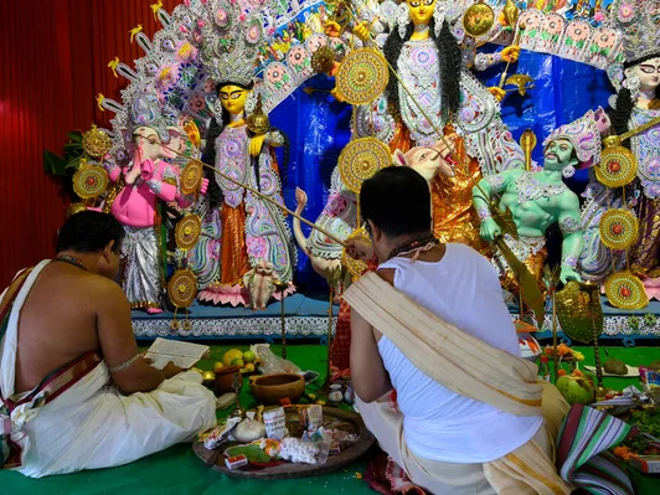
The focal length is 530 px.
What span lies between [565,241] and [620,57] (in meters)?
1.87

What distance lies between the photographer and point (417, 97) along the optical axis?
17.0 feet

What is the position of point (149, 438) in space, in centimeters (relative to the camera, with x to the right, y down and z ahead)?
(-77, 81, 225)

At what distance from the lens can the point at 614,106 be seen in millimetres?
4976

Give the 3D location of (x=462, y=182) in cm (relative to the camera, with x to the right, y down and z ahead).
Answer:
(128, -63, 518)

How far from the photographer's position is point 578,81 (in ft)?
17.6

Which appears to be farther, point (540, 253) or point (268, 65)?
point (268, 65)

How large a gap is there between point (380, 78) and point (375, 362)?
3.05 meters

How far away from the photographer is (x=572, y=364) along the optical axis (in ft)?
11.0

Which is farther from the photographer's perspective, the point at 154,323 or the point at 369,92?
the point at 154,323

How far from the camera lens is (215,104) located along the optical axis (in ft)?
18.8

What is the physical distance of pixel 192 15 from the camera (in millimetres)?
5511

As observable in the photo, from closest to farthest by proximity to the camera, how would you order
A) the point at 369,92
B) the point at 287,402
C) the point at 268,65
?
1. the point at 287,402
2. the point at 369,92
3. the point at 268,65

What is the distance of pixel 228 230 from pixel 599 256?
3590 mm

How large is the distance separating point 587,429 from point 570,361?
1.95m

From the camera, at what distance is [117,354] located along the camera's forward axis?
2.23 m

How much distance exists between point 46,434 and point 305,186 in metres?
4.23

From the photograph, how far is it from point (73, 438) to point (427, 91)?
168 inches

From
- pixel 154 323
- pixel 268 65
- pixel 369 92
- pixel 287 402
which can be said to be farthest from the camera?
pixel 268 65

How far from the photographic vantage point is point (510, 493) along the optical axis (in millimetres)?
1447

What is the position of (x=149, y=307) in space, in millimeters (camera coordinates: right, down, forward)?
(-1781, 587, 5206)

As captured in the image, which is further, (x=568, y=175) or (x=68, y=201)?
(x=68, y=201)

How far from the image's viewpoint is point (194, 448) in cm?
224
